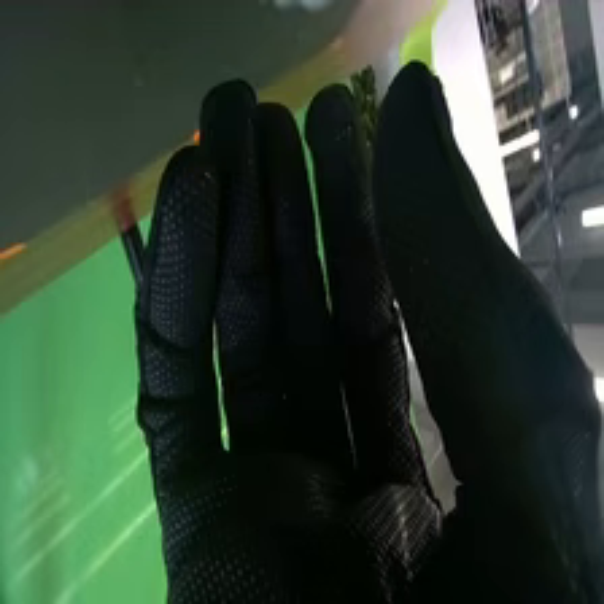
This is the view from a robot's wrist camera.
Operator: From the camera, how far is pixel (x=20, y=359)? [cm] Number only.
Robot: 97.6
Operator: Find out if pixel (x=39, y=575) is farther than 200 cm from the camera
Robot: No
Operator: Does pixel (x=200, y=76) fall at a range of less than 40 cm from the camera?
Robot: Yes
